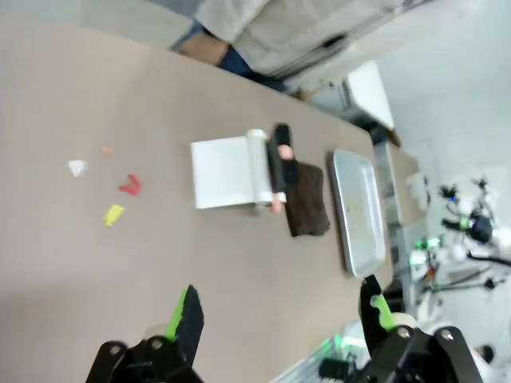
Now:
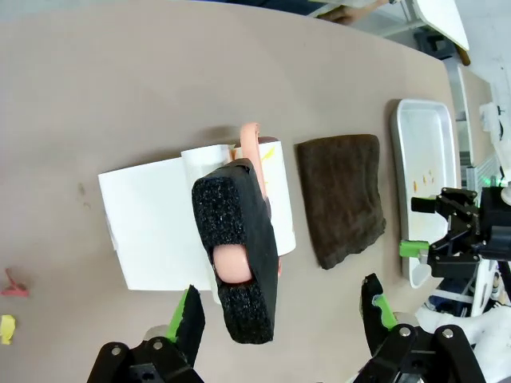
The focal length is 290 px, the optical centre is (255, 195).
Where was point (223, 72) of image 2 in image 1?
[245, 113]
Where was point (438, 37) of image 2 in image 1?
[372, 124]
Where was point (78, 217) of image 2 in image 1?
[177, 160]
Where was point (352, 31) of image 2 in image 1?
[305, 105]
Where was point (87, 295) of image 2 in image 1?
[173, 206]
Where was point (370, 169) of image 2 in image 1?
[318, 185]
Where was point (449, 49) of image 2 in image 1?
[382, 134]
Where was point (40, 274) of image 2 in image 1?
[150, 185]
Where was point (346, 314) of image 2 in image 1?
[311, 282]
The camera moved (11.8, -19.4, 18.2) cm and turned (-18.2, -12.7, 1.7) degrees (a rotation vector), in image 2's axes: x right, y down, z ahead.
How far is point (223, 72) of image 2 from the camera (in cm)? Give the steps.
Match in image 1: (245, 113)
Lens distortion: too large to triangulate
Depth ≈ 27.5 cm
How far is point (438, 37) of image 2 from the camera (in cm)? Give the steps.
Match in image 1: (372, 124)
Lens distortion: too large to triangulate
Depth ≈ 247.1 cm
